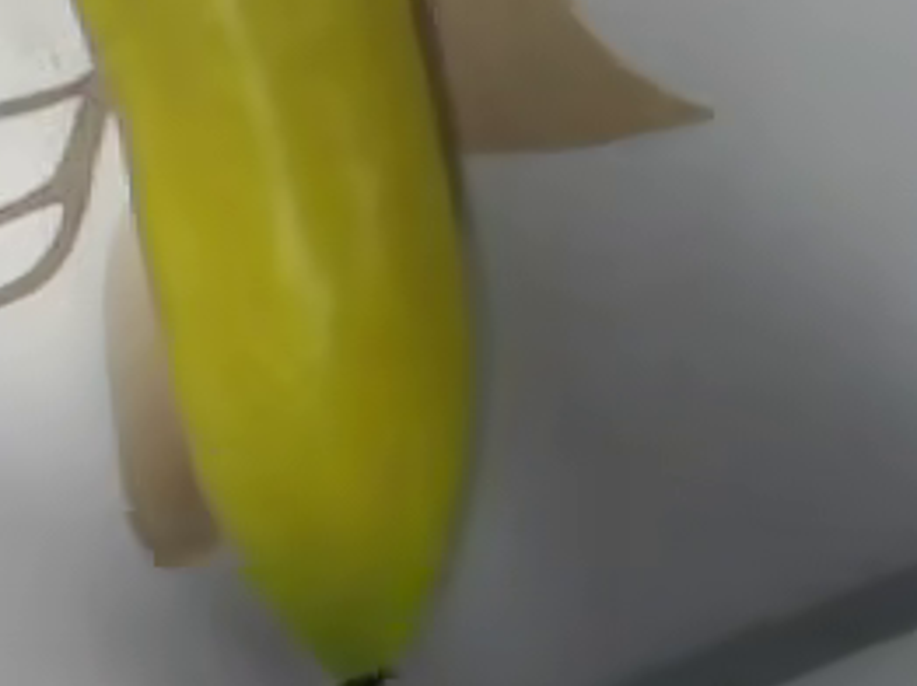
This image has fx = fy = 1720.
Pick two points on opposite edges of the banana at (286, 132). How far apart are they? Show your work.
True span ≈ 3.2 cm
Edges: (136, 185), (433, 81)
Span in pixels = √((433 − 136)² + (185 − 81)²) = 315 px
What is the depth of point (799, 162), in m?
0.203
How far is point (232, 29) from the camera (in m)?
0.160
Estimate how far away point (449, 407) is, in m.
0.177
